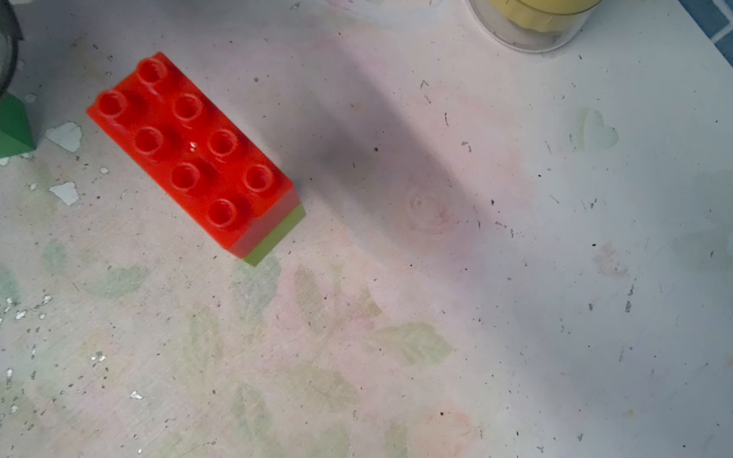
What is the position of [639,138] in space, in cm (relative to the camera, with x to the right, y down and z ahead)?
(23.8, -7.3, 31.2)

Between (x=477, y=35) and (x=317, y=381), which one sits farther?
(x=477, y=35)

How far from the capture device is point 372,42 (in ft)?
1.041

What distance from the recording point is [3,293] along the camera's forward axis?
26.4 cm

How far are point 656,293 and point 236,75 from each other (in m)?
0.363

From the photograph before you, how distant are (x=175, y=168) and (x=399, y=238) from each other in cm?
17.0

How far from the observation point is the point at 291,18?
31.8 centimetres

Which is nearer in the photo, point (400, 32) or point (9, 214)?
point (9, 214)

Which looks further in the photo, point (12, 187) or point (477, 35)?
point (477, 35)

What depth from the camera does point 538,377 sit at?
26.4 centimetres

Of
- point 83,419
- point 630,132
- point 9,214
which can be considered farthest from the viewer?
point 630,132

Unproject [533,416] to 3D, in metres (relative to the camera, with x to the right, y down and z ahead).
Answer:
(0.123, 0.128, 0.258)

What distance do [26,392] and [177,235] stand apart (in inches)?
4.69

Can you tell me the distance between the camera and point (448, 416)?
0.256m

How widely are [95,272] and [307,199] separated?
0.458 ft

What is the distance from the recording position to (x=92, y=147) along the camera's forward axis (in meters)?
0.287

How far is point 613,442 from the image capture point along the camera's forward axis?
25.6 centimetres

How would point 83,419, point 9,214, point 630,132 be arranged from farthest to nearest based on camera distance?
1. point 630,132
2. point 9,214
3. point 83,419

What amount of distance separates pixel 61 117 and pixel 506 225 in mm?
316

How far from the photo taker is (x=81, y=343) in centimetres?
25.9

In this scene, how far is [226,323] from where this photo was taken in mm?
265

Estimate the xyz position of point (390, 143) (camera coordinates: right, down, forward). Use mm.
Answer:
(21, -59, 299)

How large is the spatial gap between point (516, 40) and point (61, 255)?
35.1 cm
